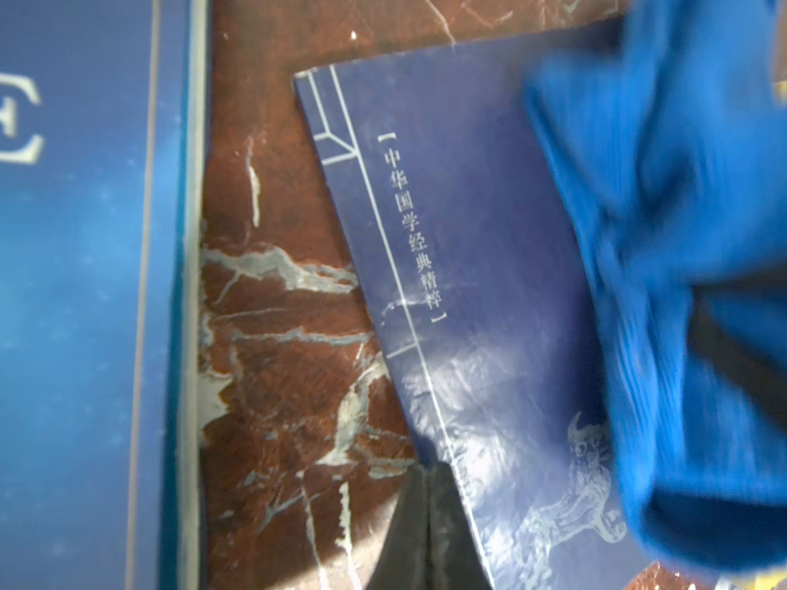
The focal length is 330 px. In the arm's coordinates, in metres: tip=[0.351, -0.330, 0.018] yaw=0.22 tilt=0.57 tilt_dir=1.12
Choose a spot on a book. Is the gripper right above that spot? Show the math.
Book: at (82, 111)
Spot straight below the gripper: (423, 470)
Offset right in the picture ≈ -0.070 m
Offset up in the picture ≈ 0.083 m
Picture right, in the arm's axes = (cos(yaw), sin(yaw)) = (cos(0.22), sin(0.22)) = (0.976, 0.218)
Picture up, in the arm's axes = (-sin(yaw), cos(yaw)) = (-0.218, 0.976)
Move = offset right * picture right + offset up * picture up = -0.070 * (0.976, 0.218) + 0.083 * (-0.218, 0.976) = (-0.086, 0.066) m
Goal = tip + move = (0.351, -0.330) + (-0.086, 0.066) = (0.265, -0.264) m
Distance to move = sqrt((-0.086)^2 + 0.066^2) = 0.108 m
Lined up (within 0.02 m)? 0.108 >= 0.02, so no
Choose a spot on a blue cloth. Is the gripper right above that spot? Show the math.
Blue cloth: at (708, 183)
Spot straight below the gripper: (423, 470)
Offset right in the picture ≈ 0.063 m
Offset up in the picture ≈ 0.076 m
Picture right, in the arm's axes = (cos(yaw), sin(yaw)) = (cos(0.22), sin(0.22)) = (0.976, 0.218)
Picture up, in the arm's axes = (-sin(yaw), cos(yaw)) = (-0.218, 0.976)
Move = offset right * picture right + offset up * picture up = 0.063 * (0.976, 0.218) + 0.076 * (-0.218, 0.976) = (0.045, 0.088) m
Goal = tip + move = (0.351, -0.330) + (0.045, 0.088) = (0.396, -0.242) m
Distance to move = sqrt(0.045^2 + 0.088^2) = 0.099 m
Lined up (within 0.02 m)? 0.099 >= 0.02, so no
